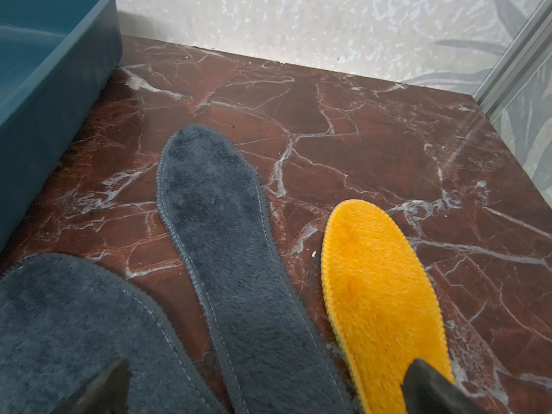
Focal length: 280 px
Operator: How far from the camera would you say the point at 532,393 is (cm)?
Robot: 17.5
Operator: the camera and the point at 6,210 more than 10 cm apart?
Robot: Yes.
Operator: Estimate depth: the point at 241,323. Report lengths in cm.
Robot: 16.5
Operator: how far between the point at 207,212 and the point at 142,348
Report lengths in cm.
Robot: 9.4
